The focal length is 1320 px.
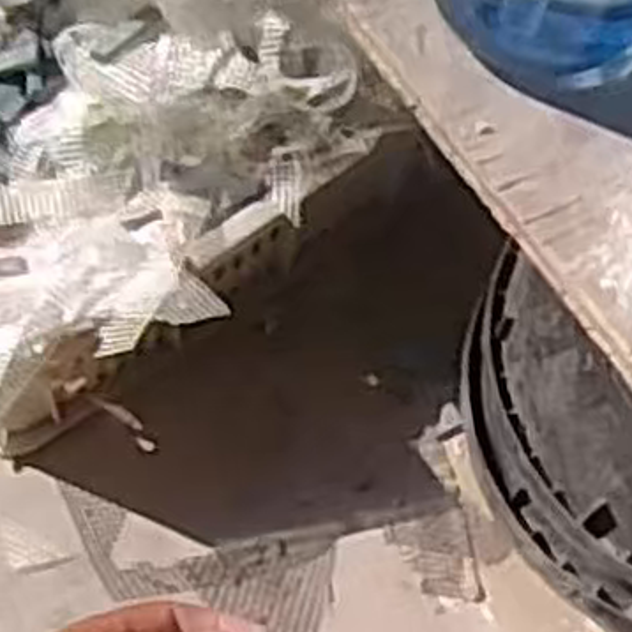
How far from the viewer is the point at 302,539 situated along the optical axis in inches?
34.58

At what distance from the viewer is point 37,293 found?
29.36 inches

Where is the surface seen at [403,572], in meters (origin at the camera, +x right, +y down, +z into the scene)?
(0.058, 0.171, 0.878)

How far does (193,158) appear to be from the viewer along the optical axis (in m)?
0.799

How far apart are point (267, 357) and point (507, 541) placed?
0.674 ft

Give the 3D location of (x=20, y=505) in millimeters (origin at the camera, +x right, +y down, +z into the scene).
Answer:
(-192, 123, 854)

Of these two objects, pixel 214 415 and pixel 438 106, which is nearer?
pixel 438 106

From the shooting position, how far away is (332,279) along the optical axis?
92.3 cm

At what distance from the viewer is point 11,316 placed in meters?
0.732

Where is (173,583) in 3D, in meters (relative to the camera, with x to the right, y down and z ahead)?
(-0.093, 0.174, 0.857)

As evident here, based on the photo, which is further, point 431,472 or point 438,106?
point 431,472

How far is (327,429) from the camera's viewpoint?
910 mm

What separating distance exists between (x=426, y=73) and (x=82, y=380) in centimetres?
45.4

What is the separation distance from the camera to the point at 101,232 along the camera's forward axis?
79.8 centimetres

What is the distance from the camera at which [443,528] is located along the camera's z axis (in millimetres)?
891

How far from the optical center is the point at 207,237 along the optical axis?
31.13 inches

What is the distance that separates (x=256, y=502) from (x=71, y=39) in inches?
12.87

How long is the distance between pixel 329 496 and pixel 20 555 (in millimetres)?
208

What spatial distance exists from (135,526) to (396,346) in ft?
0.717

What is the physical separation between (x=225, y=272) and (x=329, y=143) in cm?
11.2
